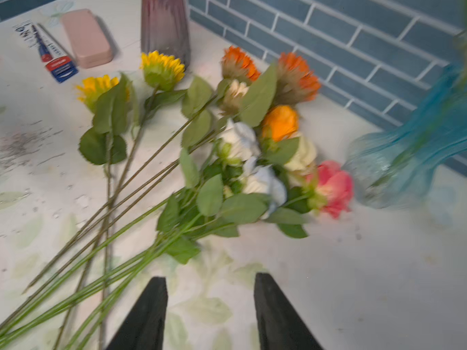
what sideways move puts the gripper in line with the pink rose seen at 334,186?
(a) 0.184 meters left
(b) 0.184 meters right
b
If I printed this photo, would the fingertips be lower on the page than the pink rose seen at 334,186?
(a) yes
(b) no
a
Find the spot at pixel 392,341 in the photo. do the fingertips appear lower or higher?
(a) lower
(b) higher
b
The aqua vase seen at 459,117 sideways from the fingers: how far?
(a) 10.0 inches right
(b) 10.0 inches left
a
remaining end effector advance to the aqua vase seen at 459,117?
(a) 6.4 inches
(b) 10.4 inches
a
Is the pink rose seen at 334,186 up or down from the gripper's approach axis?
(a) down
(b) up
a
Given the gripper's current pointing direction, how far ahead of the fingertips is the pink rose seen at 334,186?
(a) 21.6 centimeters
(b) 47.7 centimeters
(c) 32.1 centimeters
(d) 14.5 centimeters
a
